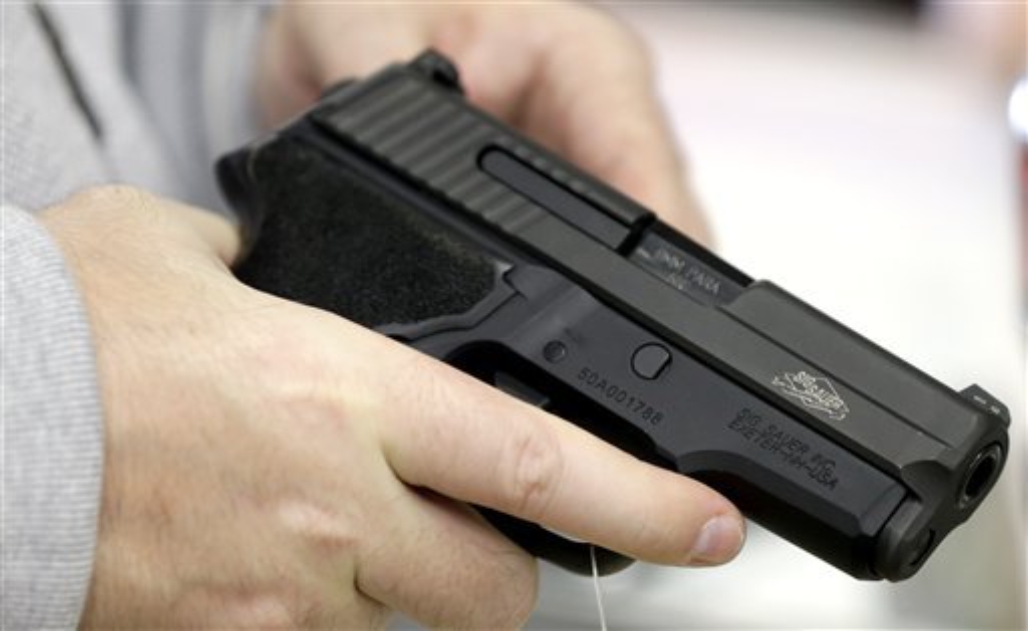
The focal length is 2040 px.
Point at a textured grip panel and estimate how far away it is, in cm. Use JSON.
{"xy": [354, 246], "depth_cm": 47.9}
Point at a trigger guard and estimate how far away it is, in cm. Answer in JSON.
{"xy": [557, 545], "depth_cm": 45.1}
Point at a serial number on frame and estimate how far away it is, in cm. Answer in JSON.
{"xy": [619, 396], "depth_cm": 44.3}
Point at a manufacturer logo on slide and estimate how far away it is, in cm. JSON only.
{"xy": [812, 392], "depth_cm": 44.0}
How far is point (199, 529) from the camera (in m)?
0.421
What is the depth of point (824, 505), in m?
0.423
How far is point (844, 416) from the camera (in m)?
0.435
